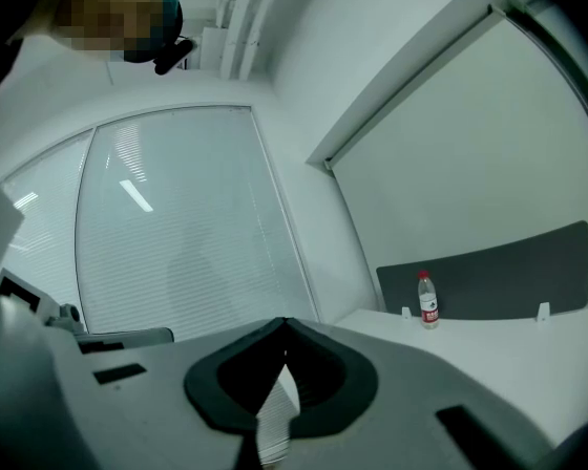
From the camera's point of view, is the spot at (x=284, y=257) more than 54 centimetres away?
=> yes
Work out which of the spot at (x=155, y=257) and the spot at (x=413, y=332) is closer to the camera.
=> the spot at (x=413, y=332)
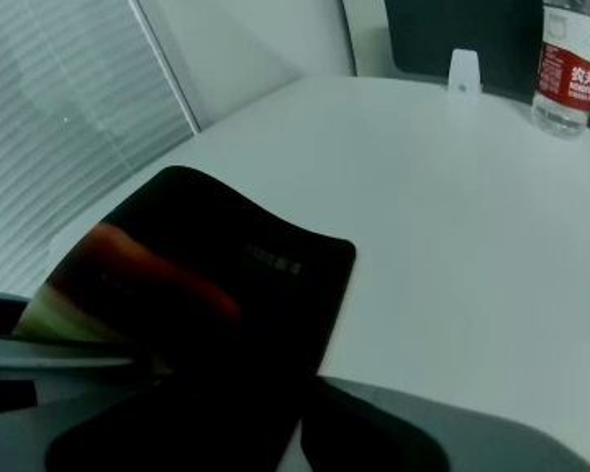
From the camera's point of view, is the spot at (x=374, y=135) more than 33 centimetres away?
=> no
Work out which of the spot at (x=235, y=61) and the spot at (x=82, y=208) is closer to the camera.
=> the spot at (x=82, y=208)
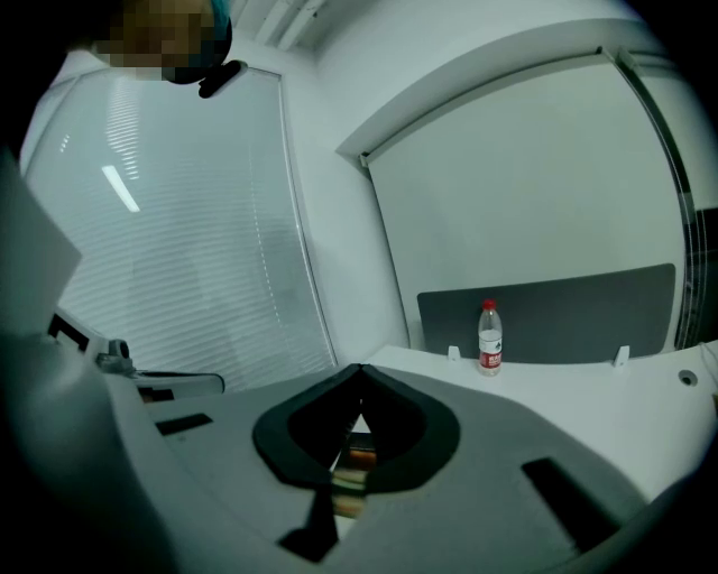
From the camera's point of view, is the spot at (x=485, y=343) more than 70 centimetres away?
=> no
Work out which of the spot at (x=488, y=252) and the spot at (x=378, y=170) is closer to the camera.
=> the spot at (x=488, y=252)
